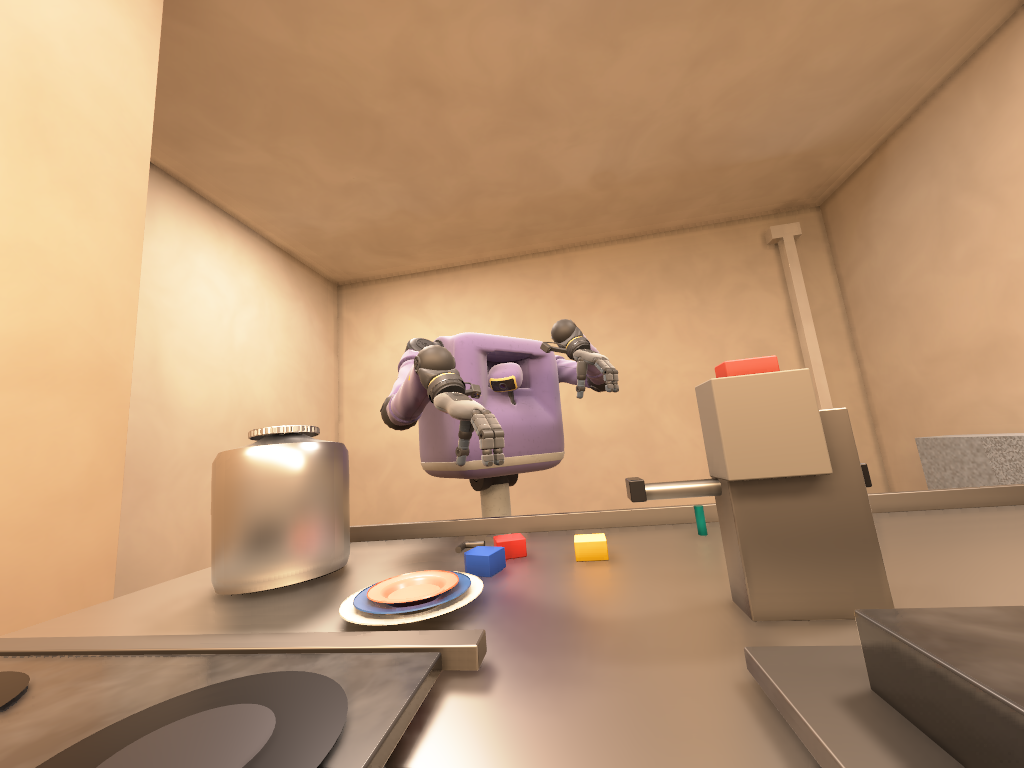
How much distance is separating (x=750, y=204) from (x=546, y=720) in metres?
3.461

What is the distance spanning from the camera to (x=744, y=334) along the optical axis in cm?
287.7

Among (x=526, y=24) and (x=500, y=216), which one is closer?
(x=526, y=24)

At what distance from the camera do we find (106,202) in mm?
921

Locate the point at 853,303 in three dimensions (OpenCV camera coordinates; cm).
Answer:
(238.8, -56.3, 270.3)

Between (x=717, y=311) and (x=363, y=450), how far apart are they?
3031 millimetres

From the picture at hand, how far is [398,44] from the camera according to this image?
1.534 m

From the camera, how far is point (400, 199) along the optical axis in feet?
8.017

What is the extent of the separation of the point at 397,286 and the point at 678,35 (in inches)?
101.03

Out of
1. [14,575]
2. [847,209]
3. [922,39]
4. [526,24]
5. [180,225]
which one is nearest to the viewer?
[14,575]

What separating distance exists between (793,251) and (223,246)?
3846 millimetres

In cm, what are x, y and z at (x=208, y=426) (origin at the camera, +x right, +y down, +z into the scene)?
(-168.0, 23.5, 214.0)

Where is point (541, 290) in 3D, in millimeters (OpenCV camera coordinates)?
(244, -773, 3197)

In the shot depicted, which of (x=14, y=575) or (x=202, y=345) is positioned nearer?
(x=14, y=575)

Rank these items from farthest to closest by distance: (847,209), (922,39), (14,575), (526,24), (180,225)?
(847,209) > (180,225) > (922,39) > (526,24) > (14,575)

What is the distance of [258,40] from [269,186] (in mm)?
889

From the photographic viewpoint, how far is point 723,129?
2109 mm

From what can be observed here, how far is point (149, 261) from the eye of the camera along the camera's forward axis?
1930 mm

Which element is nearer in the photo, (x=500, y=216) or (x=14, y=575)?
(x=14, y=575)

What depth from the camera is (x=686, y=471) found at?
2.798 m

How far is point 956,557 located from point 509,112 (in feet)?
7.088

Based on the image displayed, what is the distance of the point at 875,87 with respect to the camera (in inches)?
75.89

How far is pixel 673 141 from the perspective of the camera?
7.098ft
